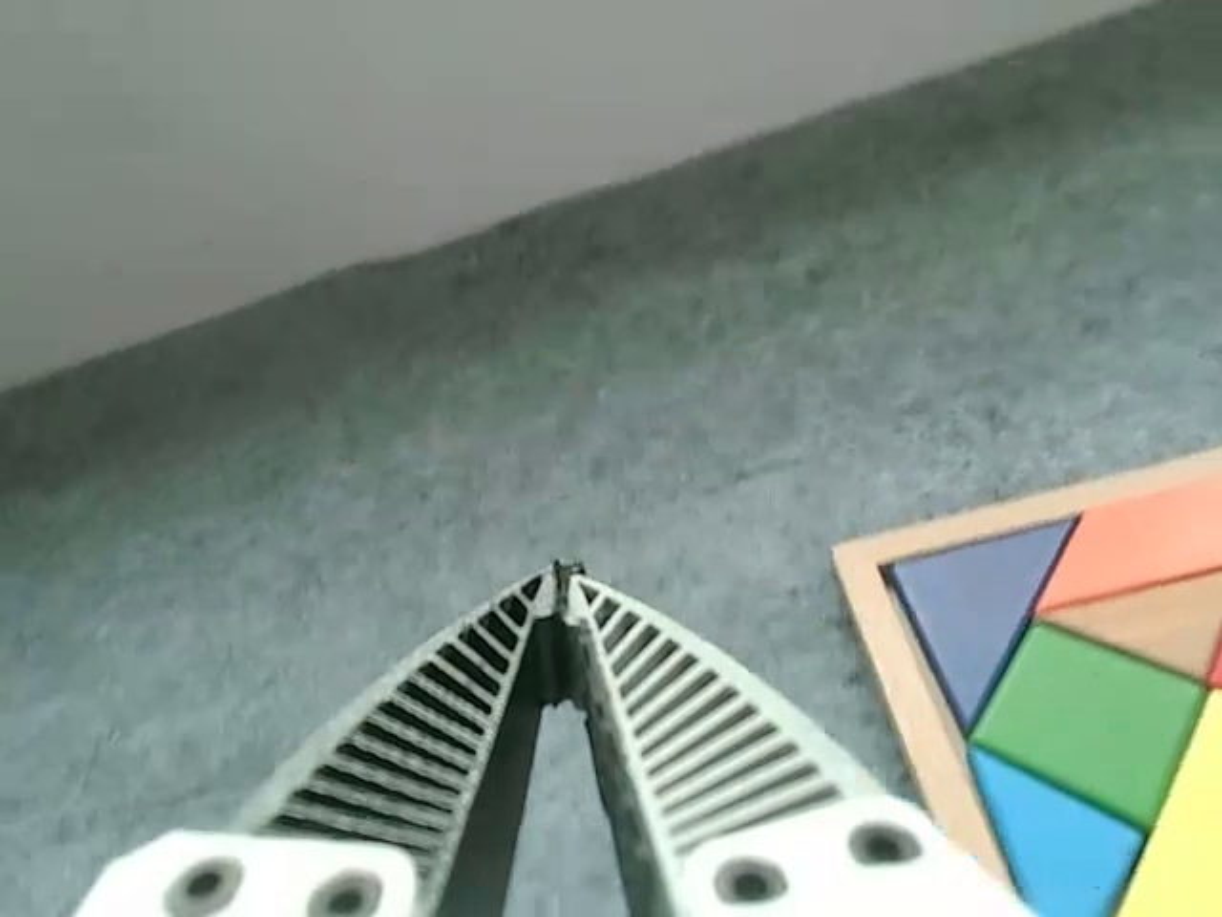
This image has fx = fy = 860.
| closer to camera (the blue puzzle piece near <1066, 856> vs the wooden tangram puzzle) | the blue puzzle piece |
